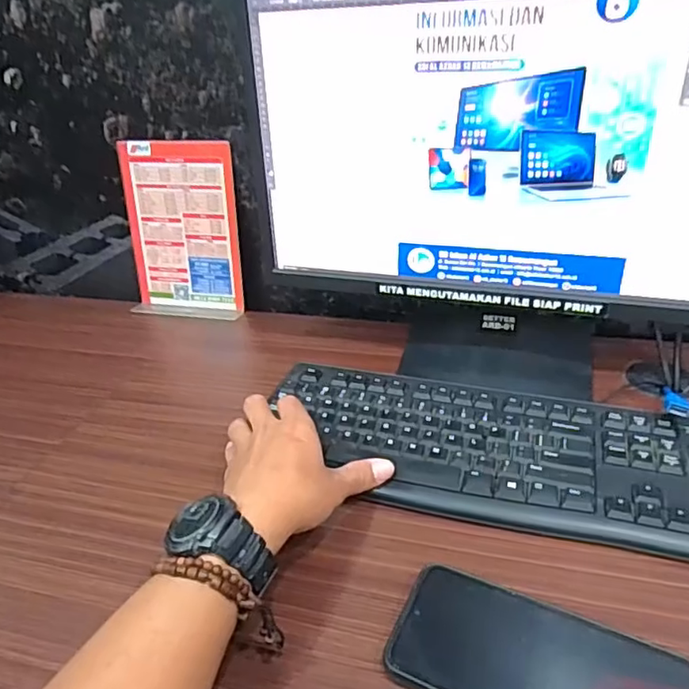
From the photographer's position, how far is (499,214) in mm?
531

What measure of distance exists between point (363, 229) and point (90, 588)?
39.0cm

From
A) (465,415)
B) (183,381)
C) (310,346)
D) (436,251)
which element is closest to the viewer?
(465,415)

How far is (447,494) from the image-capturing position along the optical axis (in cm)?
43.8

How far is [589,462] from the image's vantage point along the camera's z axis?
0.450 m

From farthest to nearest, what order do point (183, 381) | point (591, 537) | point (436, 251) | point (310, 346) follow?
point (310, 346) > point (183, 381) > point (436, 251) > point (591, 537)

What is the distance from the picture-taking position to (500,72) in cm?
47.8

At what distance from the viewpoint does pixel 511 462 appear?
0.453m

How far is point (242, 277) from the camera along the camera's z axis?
2.459ft

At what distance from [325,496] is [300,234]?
0.308 m

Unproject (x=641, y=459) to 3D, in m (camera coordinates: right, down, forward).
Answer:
(0.231, 0.090, 0.449)

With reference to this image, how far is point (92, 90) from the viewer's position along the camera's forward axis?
2.309 ft

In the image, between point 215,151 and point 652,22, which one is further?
point 215,151

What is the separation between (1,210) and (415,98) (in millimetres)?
648

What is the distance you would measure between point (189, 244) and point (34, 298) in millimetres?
261

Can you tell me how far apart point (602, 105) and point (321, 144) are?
0.809 ft

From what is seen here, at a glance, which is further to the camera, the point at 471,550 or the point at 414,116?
the point at 414,116

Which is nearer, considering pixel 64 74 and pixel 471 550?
pixel 471 550

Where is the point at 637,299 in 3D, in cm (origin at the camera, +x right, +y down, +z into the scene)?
(26.8, -4.1, 52.7)

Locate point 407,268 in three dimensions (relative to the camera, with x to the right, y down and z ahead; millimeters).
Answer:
(64, -76, 584)

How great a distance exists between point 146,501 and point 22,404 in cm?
25.0

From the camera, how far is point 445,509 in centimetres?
43.2

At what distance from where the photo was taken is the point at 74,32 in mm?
669
